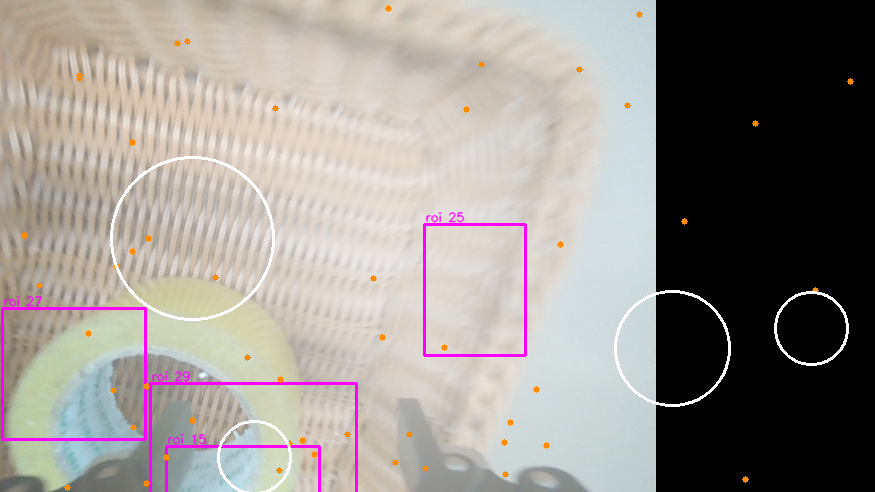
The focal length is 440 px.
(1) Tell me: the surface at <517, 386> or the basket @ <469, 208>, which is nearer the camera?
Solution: the basket @ <469, 208>
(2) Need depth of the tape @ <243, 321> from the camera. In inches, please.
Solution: 7.1 inches
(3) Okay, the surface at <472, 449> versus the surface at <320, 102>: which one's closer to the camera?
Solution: the surface at <472, 449>
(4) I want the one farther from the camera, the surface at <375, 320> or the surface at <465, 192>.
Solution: the surface at <375, 320>
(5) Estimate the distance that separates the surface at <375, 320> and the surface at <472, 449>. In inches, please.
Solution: 3.9 inches
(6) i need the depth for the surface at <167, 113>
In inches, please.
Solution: 7.6 inches
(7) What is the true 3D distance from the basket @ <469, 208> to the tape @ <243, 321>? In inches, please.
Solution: 4.0 inches
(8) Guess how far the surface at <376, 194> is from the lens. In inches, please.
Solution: 8.0 inches
